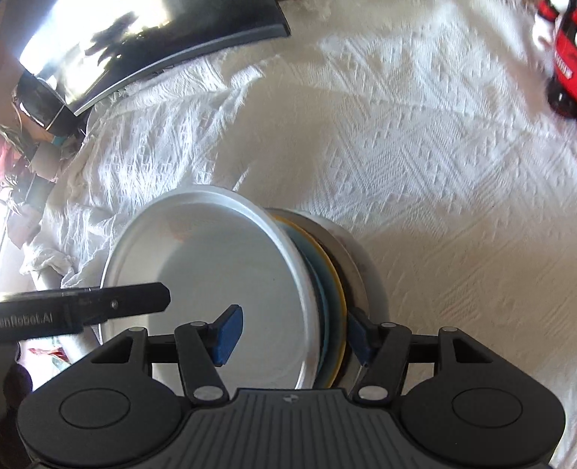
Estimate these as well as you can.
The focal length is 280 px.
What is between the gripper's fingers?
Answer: The rims of stacked bowls
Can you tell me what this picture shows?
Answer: A black gripper is at a stack of round bowls, with a white one in front, on a surface covered in crinkled white fabric.
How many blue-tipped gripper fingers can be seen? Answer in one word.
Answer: Two
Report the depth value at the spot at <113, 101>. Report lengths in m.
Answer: 0.520 meters
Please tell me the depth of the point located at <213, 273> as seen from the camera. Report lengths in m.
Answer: 0.162 meters
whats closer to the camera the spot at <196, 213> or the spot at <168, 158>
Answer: The spot at <196, 213>
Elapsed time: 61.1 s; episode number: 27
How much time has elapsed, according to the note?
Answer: The elapsed time is 61.1 s.
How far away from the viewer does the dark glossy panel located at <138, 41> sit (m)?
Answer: 0.313 meters
